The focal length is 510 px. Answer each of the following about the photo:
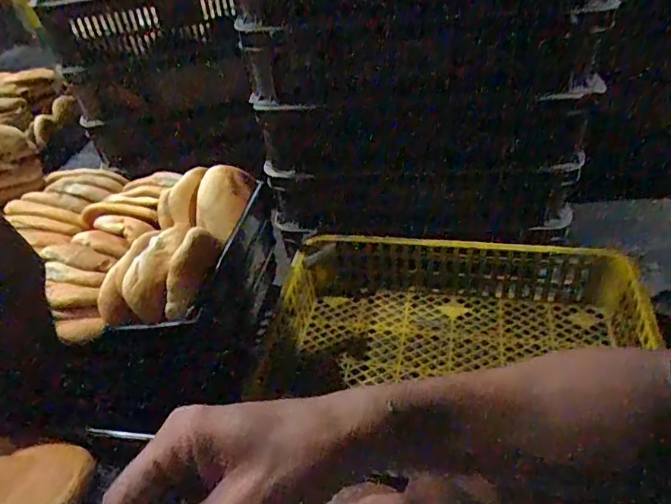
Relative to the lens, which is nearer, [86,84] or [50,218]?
[50,218]

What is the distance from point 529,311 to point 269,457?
34.02 inches

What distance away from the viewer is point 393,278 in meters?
1.039

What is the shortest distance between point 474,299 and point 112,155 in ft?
3.381

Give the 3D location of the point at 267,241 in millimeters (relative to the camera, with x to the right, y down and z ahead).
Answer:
(-130, -20, 978)

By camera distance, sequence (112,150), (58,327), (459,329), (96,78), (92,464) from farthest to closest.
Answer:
(112,150), (96,78), (459,329), (58,327), (92,464)

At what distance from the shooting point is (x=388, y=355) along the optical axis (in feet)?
3.133

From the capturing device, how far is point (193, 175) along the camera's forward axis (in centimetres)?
85.4

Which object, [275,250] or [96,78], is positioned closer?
[275,250]

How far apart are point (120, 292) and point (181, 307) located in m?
0.084

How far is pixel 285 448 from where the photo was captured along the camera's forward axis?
0.239 m

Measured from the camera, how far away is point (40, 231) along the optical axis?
2.801ft

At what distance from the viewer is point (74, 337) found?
692mm

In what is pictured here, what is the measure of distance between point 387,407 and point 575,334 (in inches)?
32.17

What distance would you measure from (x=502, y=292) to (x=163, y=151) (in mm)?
971

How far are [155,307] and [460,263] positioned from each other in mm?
577

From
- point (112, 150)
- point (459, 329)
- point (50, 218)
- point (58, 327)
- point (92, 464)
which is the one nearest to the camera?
point (92, 464)

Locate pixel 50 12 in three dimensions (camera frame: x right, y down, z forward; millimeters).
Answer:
(-641, -539, 1152)

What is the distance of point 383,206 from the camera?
100.3 cm

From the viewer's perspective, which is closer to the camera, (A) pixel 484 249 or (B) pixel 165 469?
(B) pixel 165 469

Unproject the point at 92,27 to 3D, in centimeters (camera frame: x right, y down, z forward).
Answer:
(-55.6, -51.3, 116.9)

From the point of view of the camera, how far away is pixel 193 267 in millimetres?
760

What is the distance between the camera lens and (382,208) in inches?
39.68
